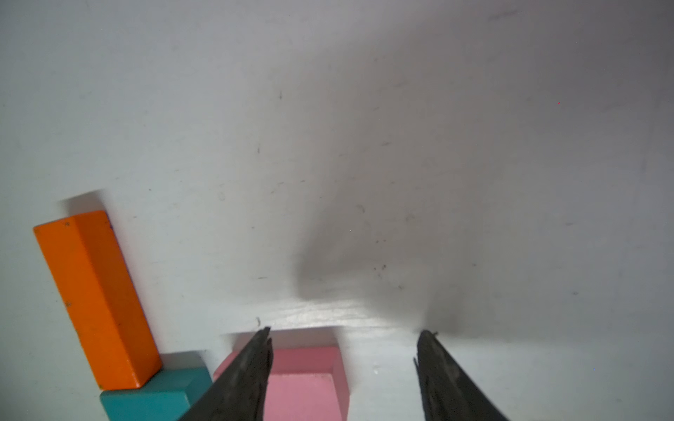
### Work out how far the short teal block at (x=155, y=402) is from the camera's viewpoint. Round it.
I'd say 12 cm.

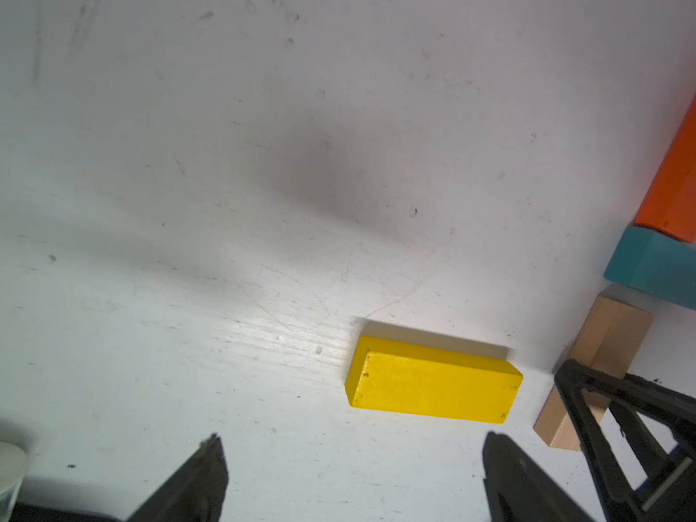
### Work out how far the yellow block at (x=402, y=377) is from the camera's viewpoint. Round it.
I'd say 16 cm.

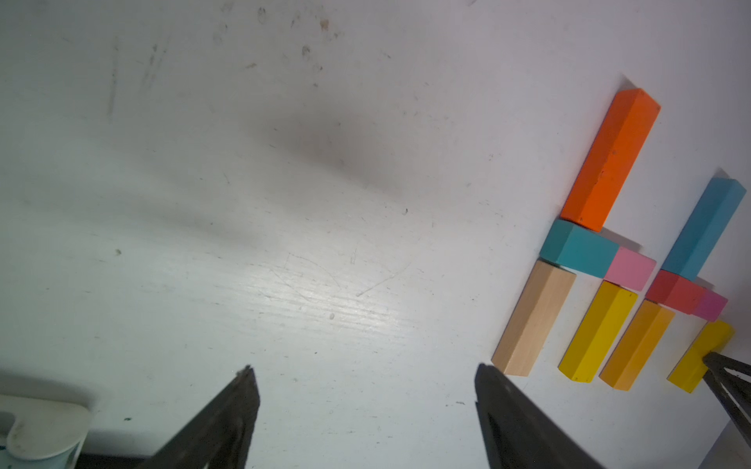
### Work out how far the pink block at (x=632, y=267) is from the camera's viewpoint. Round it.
I'd say 22 cm.

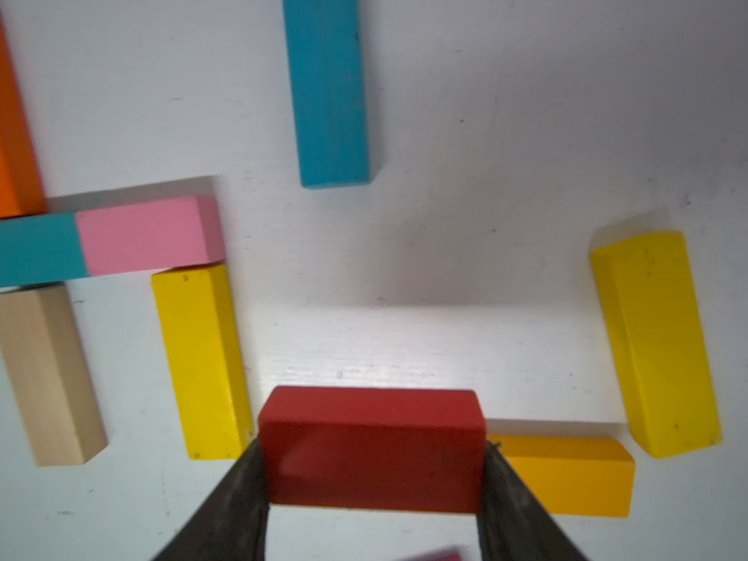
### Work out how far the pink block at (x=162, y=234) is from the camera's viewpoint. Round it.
I'd say 14 cm.

